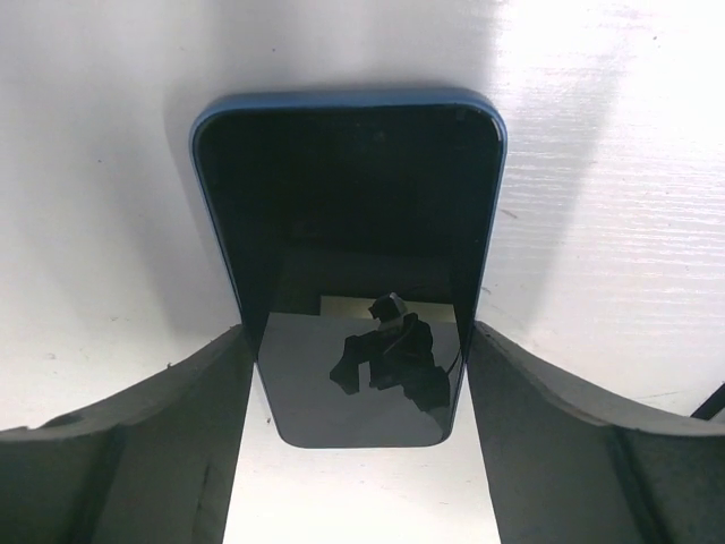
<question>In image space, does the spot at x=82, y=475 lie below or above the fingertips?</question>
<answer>below</answer>
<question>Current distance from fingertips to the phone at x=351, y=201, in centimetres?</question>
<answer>5.7 cm</answer>
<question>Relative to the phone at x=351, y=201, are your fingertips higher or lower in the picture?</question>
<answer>lower</answer>
